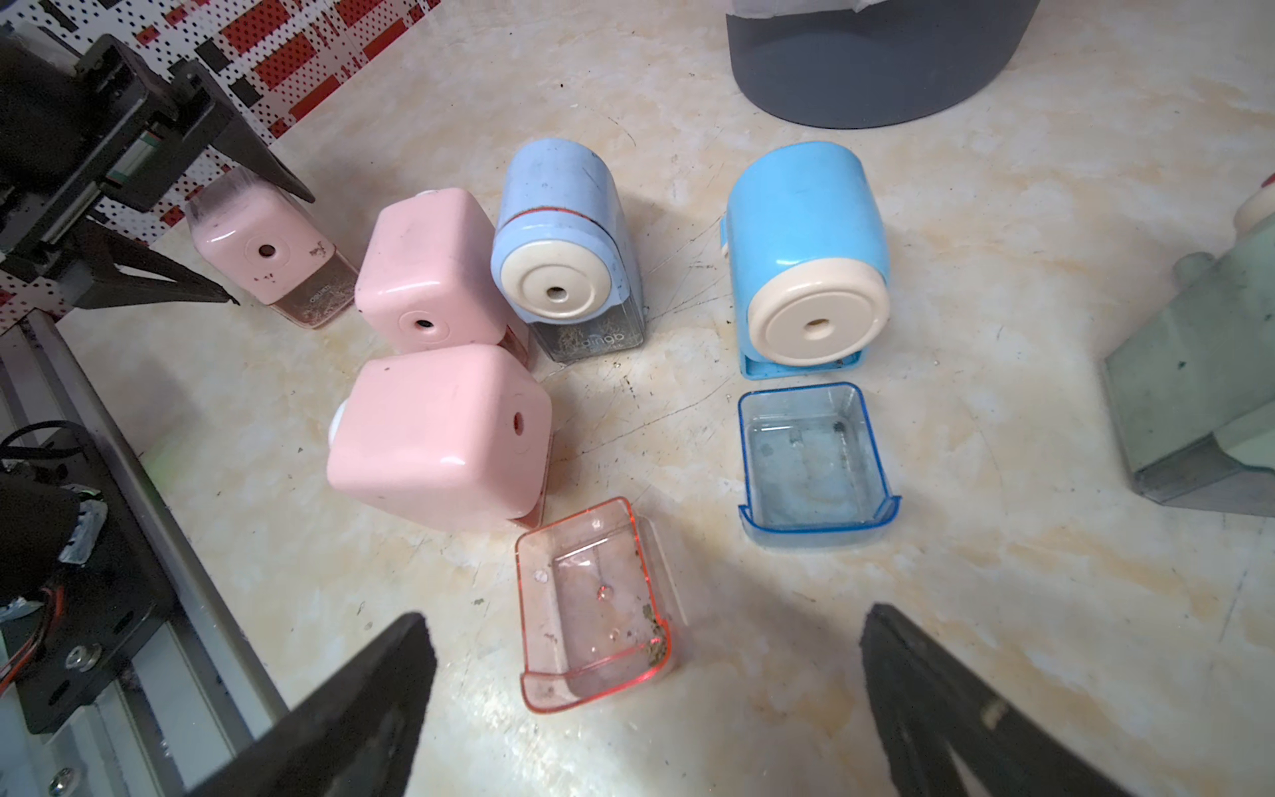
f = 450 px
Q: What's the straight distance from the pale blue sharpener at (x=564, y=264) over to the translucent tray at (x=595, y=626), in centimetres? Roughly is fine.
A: 14 centimetres
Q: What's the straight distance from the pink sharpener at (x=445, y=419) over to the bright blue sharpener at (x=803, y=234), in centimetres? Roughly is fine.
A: 14 centimetres
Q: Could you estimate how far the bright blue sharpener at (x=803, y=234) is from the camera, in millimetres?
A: 158 millimetres
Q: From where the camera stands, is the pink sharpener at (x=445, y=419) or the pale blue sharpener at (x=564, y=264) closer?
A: The pink sharpener
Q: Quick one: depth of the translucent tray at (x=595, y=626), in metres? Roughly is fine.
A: 0.19 metres
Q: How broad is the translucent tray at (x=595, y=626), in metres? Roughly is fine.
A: 0.06 metres
